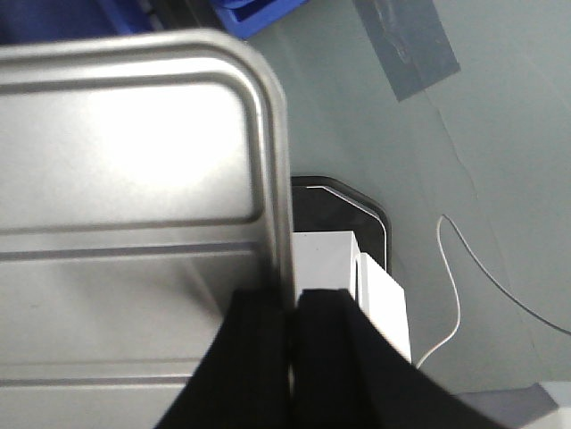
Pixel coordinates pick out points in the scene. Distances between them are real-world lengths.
The estimated distance from point x=220, y=191 to point x=367, y=248 is 1052 millimetres.
Point x=367, y=248 sits deeper in the scene than point x=374, y=377, by 1057 millimetres.
Of point x=220, y=191 and point x=467, y=181, the camera is closer to point x=220, y=191.
The z-distance from the camera to point x=146, y=371 is 132 millimetres.
